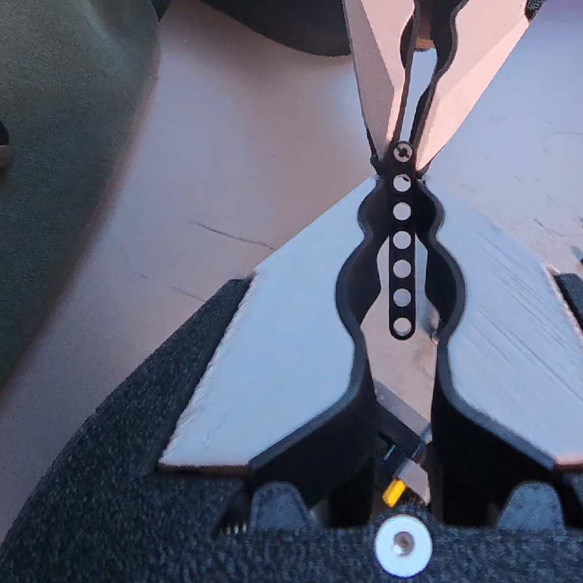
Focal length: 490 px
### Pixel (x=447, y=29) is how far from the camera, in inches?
5.6 inches

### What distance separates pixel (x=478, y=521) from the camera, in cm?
21.1 centimeters

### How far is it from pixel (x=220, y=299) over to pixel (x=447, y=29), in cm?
11.3 centimeters

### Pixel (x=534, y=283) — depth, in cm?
8.6 centimeters

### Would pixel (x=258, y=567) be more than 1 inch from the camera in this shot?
Yes

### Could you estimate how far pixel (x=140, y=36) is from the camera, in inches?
11.8 inches

